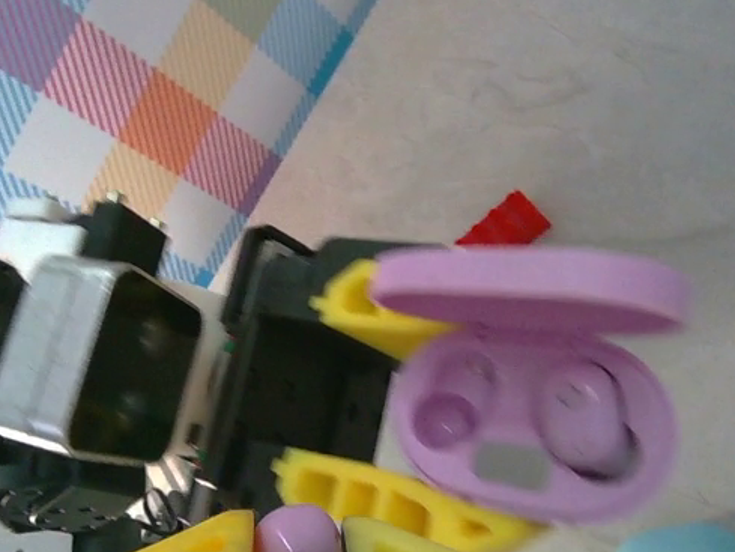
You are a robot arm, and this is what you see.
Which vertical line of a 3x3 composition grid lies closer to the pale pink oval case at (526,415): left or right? right
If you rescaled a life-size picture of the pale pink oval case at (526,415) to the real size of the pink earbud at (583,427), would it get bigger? no
